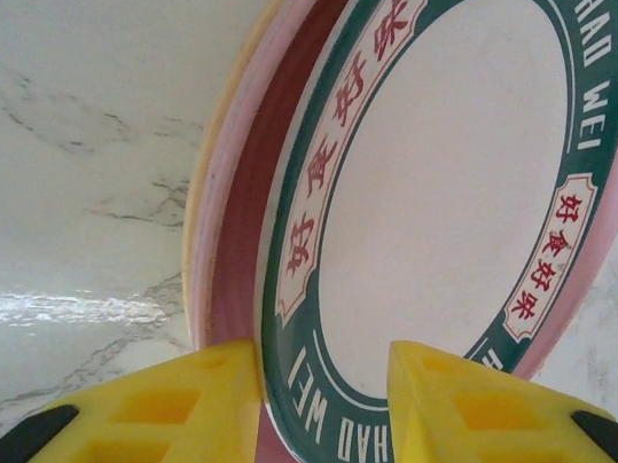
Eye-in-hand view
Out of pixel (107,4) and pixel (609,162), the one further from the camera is pixel (609,162).
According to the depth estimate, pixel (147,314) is 12.5 centimetres from the camera.
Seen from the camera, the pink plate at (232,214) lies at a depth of 8.1 centimetres.
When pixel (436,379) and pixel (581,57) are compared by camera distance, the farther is pixel (581,57).
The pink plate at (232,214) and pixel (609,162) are 17.6 centimetres apart.
